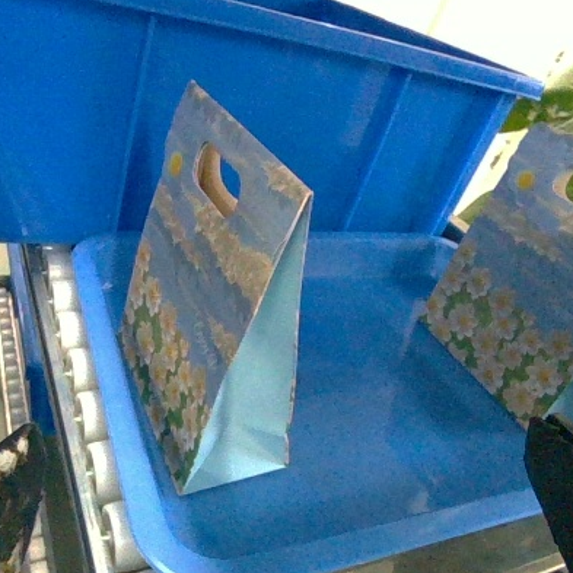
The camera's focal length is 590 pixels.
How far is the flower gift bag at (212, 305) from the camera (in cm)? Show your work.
Actual size ≈ 16.9 cm
Edge pixels: (196, 492), (229, 114)
Size in the image = √((229 − 196)² + (492 − 114)²) = 379 px
Distance from the camera = focal length × actual size ÷ size in the image = 590 × 16.9 ÷ 379 = 26.3 cm
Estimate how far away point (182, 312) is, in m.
0.27
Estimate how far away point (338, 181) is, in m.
0.48
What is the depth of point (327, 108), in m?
0.43
